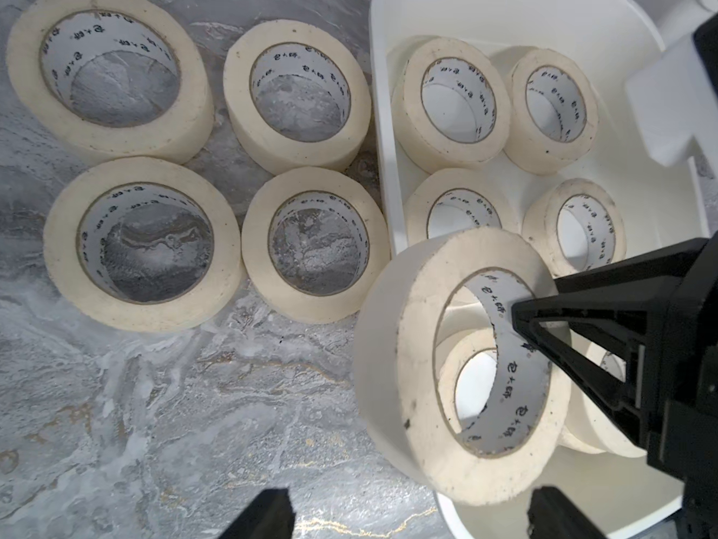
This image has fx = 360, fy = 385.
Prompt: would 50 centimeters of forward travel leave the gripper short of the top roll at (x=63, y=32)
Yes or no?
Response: No.

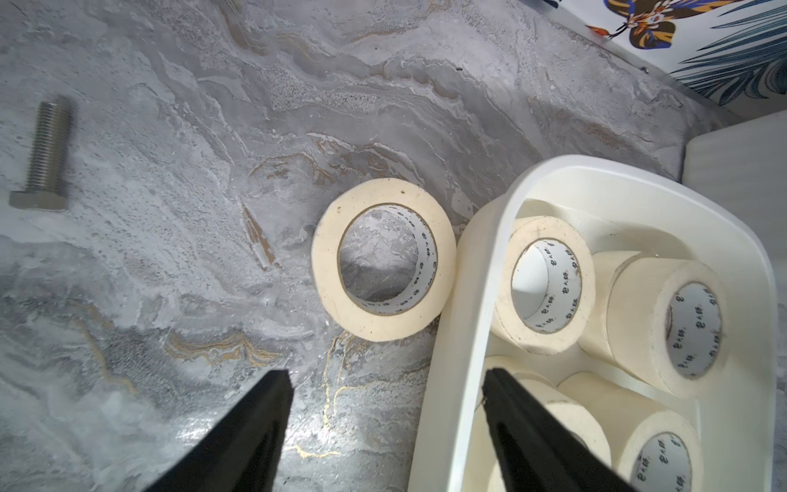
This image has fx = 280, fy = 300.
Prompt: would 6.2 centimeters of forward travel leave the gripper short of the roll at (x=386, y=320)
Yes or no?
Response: Yes.

